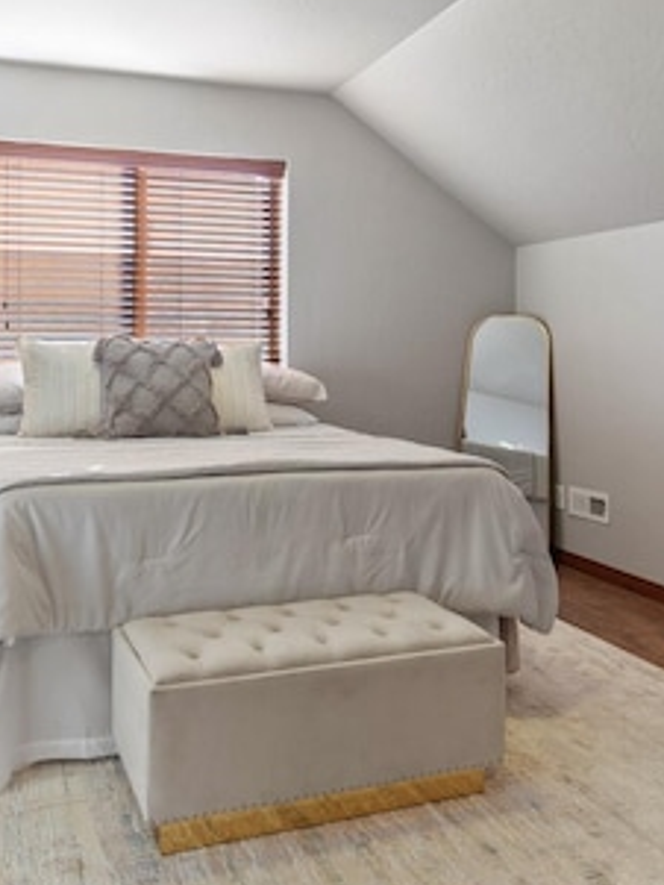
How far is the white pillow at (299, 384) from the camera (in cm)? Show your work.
Opposite edges: (262, 381), (327, 390)
Actual span: about 29.9 cm
Span in pixels = sqrt((327 - 262)^2 + (390 - 381)^2) = 66 px
Focal length: about 830 px
Distance = focal length * actual span / span in pixels = 830 * 29.9 / 66 = 376.0 cm
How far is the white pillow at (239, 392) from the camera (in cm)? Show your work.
Opposite edges: (232, 340), (246, 433)
Actual span: about 39.3 cm
Span in pixels = sqrt((246 - 232)^2 + (433 - 340)^2) = 94 px
Distance = focal length * actual span / span in pixels = 830 * 39.3 / 94 = 347.0 cm
